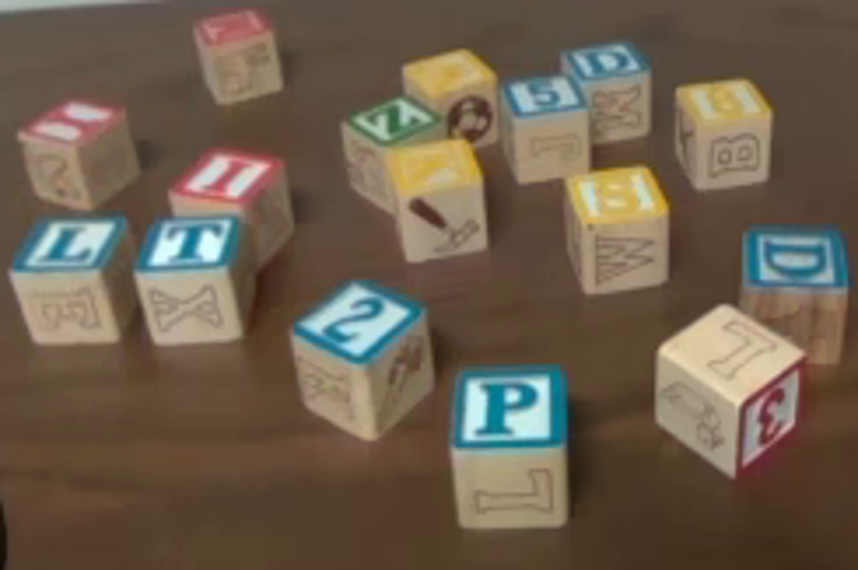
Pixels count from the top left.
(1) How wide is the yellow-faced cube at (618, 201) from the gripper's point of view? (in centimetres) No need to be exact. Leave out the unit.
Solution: 3
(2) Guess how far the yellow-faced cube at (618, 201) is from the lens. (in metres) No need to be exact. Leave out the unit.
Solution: 0.38
